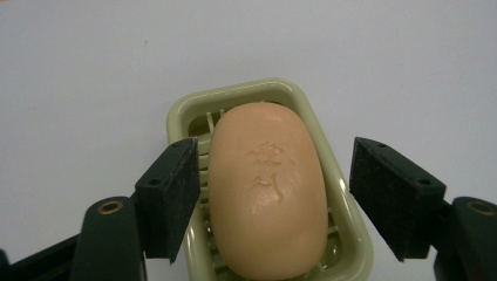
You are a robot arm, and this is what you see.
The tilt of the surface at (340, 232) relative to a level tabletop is 62 deg.
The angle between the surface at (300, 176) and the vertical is 74 deg.
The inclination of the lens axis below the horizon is 64 deg.
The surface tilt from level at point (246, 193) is 13 deg.
